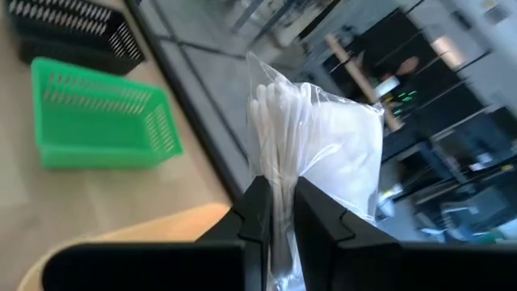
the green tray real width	15.5 cm
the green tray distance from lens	35.4 cm
